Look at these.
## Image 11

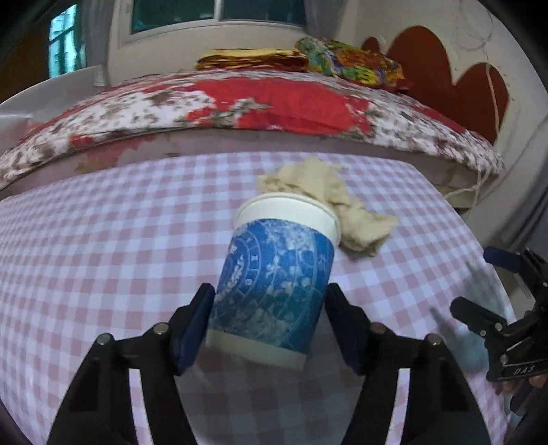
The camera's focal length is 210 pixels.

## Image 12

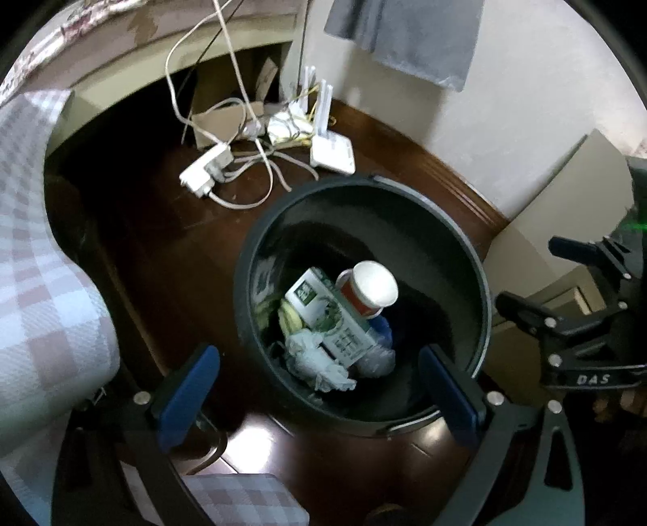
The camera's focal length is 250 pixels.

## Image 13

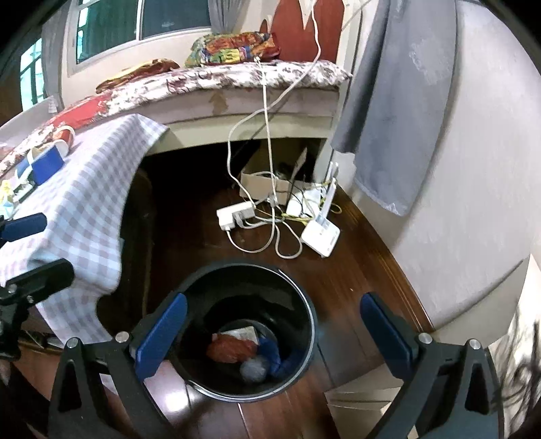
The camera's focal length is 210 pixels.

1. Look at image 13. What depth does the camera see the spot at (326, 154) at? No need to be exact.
83cm
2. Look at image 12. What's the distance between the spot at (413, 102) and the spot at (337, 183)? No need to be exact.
48cm
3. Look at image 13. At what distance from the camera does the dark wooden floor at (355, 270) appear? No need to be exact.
65cm
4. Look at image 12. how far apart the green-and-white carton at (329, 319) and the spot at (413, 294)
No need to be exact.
13cm
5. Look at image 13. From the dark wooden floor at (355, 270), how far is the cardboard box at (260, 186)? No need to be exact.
46cm
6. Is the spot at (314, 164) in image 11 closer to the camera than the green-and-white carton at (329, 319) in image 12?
yes
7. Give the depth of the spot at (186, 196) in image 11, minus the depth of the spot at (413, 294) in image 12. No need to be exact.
-13cm
